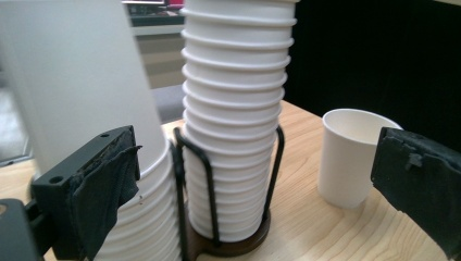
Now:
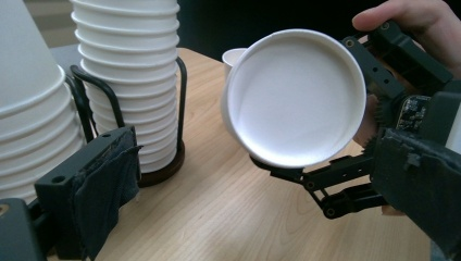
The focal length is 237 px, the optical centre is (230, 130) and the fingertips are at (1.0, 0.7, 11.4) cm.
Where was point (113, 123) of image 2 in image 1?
[204, 189]
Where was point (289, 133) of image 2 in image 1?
out of view
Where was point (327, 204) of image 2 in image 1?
out of view
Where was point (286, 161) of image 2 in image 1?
out of view
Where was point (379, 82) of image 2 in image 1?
out of view
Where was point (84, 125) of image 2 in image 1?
[178, 191]
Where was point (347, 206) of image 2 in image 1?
out of view
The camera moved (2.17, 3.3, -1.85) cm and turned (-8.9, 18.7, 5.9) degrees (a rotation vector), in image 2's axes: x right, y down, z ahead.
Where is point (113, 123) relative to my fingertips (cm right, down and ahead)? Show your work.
Same point in image 1: (204, 189)
Lens distortion: small
With the camera's turn undone = (204, 189) rotated by (8.9, -18.7, -5.9) degrees = (127, 161)
Shift in y = 161 − 123 = 38 px
Pixels from centre = 161 − 130 = 31 px
Depth = (focal length × move down − pixels from centre × move ahead) / shift = (237 × 3.3 − 31 × (-1.85)) / 38 = (782.1 − (-57.35)) / 38 = 839.45 / 38 = 22.1 cm
Right of the camera = (x − centre x) × depth / focal length = (113 − 230) × 22.1 / 237 = -10.9 cm
Down from the camera = (y − centre y) × depth / focal length = (123 − 130) × 22.1 / 237 = -0.7 cm
Offset = (right, down, depth) − fingertips = (-10.9, -0.7, 22.1) − (1.0, 0.7, 11.4) = (-11.9, -1.4, 10.7) cm
Between the fingers? no
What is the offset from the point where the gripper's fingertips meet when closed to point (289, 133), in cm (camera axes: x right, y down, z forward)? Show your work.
Same point in image 1: out of view, so can't triangulate
Depth ≈ 12.3 cm
Right of the camera = (x − centre x) × depth / focal length = (289 − 230) × 12.3 / 237 = 3.1 cm
Down from the camera = (y − centre y) × depth / focal length = (133 − 130) × 12.3 / 237 = 0.2 cm
Offset = (right, down, depth) − fingertips = (3.1, 0.2, 12.3) − (1.0, 0.7, 11.4) = (2.1, -0.5, 0.9) cm
Between the fingers? maybe
